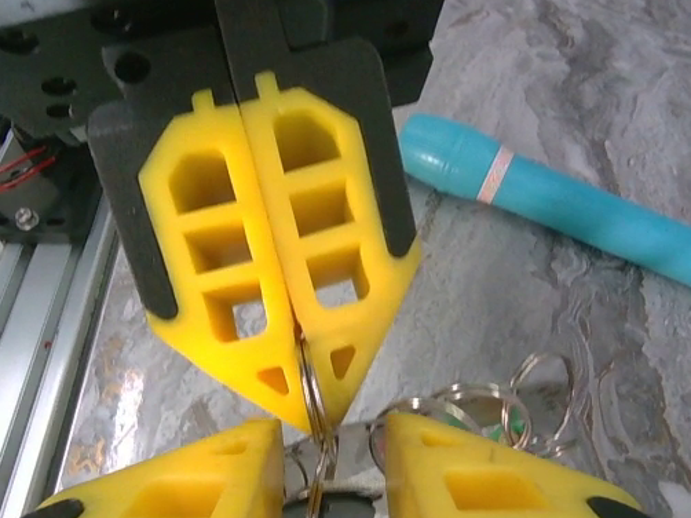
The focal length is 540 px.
Question: how much do we shift the wrist sideways to center the fingers on the teal pen
(in millimetres) A rough figure will do.
Answer: 80 right

Question: remaining end effector advance to the teal pen? (in millimetres) A rough figure will do. Leave out the unit.
Answer: 250

